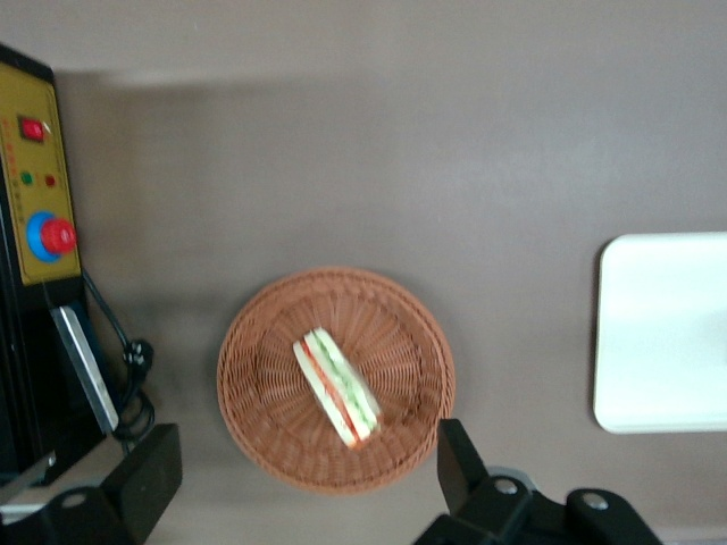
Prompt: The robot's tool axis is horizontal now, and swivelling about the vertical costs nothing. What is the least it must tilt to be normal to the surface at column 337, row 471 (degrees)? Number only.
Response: 44

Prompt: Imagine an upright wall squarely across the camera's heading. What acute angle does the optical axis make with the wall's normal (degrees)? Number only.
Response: 82

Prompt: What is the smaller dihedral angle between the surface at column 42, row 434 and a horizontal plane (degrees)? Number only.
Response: 89

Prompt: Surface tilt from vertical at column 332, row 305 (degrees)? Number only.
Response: 82

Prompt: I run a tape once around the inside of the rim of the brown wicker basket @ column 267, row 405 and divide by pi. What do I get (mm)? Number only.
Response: 272

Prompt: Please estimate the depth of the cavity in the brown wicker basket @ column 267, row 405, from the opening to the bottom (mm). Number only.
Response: 41

